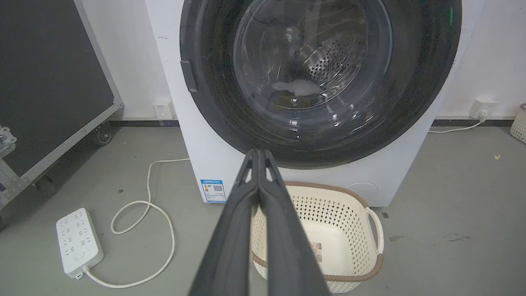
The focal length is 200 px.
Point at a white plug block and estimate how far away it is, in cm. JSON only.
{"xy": [81, 251], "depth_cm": 57.0}
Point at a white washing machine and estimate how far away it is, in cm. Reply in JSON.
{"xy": [311, 79], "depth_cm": 45.4}
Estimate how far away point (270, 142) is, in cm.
47.7
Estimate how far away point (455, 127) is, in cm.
102.5
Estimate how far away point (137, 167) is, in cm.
91.0
